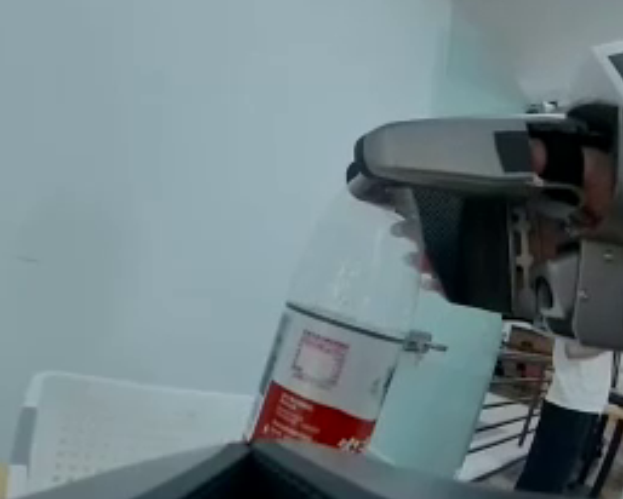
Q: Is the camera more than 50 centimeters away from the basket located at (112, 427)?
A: no
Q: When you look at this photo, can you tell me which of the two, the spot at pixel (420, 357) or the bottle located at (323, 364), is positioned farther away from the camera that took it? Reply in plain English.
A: The spot at pixel (420, 357), I'd say.
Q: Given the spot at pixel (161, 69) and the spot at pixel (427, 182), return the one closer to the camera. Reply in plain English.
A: Should be the spot at pixel (427, 182).
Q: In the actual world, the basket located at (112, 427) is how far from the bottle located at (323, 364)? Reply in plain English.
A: approx 35.0 centimeters
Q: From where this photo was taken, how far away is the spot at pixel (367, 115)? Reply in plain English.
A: 123.8 centimeters or so.
